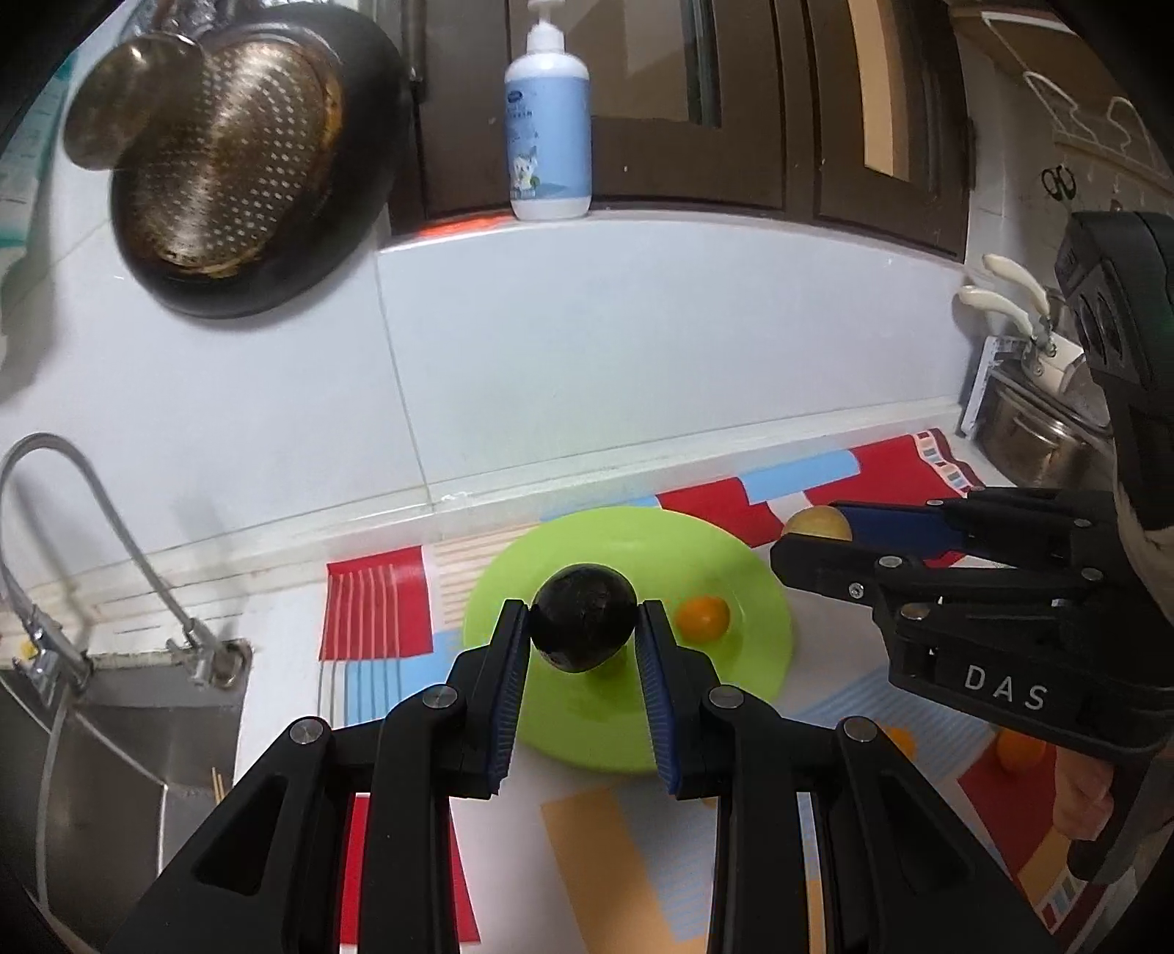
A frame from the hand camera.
Sorting objects by depth in ascending order, with depth measured from the camera, which comes first, the small orange fruit seen at (702, 616) or the dark round fruit seen at (583, 627)? The dark round fruit.
For an observer way out past the dark round fruit seen at (583, 627) and the small orange fruit seen at (702, 616), facing the camera, which would be the background object, the dark round fruit seen at (583, 627) or the small orange fruit seen at (702, 616)? The dark round fruit.
